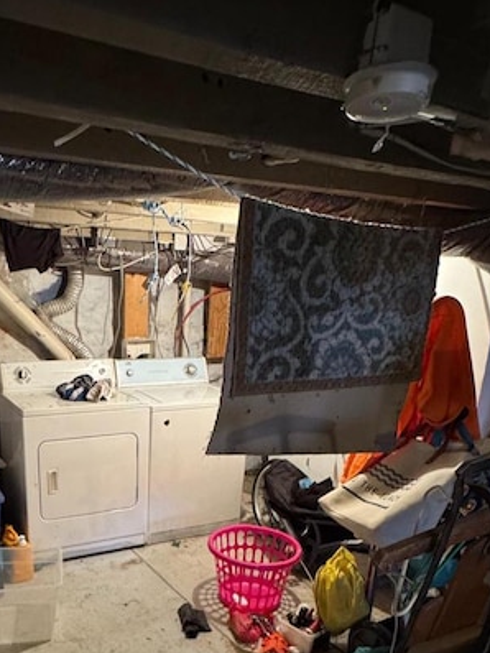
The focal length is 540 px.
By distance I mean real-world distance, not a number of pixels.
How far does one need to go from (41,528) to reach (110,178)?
2.15 meters

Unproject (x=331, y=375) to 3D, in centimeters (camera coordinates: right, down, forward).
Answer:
(29, 20, 201)

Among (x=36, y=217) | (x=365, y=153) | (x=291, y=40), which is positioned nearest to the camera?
(x=291, y=40)

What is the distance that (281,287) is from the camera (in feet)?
6.09

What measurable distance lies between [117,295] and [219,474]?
150cm

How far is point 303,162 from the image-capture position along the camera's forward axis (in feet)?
6.43

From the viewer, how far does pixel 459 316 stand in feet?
8.68

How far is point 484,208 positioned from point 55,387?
8.26 ft

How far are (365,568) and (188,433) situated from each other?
138cm

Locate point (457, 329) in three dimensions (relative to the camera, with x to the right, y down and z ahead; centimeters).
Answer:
(88, 7, 262)

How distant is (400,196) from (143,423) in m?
1.86

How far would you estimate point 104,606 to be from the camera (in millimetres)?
2584

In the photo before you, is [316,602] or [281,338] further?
[316,602]

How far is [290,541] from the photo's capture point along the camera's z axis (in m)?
2.76

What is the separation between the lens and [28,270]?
144 inches

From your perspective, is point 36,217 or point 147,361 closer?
point 36,217

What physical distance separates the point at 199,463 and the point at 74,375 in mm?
1050

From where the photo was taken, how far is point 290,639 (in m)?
2.42

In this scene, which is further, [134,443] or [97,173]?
[134,443]

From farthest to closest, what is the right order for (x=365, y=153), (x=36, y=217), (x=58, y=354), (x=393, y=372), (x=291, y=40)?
(x=58, y=354)
(x=36, y=217)
(x=393, y=372)
(x=365, y=153)
(x=291, y=40)

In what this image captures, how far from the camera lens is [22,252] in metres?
3.15

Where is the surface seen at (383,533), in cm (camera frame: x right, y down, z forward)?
(57, 87, 224)

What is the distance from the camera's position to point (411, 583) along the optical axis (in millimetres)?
2280
